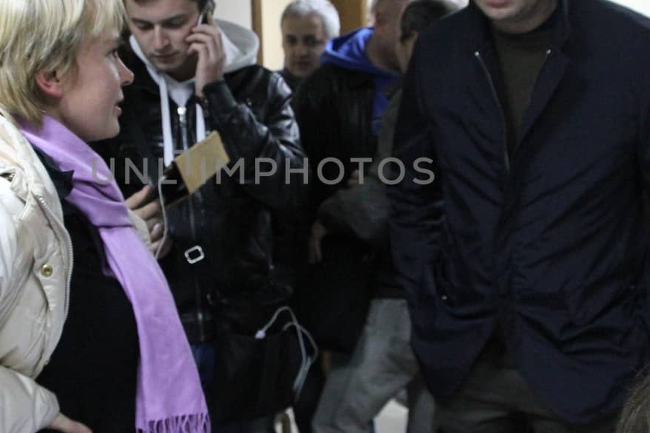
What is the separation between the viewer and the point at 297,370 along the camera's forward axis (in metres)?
2.06

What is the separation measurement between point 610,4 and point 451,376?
33.3 inches

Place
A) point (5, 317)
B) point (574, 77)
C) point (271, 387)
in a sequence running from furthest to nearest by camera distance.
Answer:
point (271, 387) → point (574, 77) → point (5, 317)

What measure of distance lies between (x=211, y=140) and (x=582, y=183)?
0.75m

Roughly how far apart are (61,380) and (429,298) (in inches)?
37.1

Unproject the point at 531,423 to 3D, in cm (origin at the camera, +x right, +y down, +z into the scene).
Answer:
(45, 45, 186)

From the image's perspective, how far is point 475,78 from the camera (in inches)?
68.6

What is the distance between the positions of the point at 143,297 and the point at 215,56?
0.74 metres

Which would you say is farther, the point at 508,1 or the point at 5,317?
the point at 508,1

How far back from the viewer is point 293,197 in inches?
75.0

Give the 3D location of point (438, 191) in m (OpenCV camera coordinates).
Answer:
(0.26, -0.06, 1.95)

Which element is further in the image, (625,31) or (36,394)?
(625,31)

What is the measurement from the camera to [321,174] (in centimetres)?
248

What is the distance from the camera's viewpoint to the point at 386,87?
240 centimetres

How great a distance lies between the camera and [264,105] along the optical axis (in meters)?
2.00

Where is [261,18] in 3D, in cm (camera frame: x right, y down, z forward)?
(-30, -92, 376)

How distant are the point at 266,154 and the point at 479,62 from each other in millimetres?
496

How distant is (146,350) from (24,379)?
218 mm

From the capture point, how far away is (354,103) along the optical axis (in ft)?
7.98

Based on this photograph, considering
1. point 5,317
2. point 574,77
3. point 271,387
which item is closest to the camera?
point 5,317

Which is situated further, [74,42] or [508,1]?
[508,1]

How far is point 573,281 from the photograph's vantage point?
1669 mm

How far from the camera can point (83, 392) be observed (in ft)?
3.89
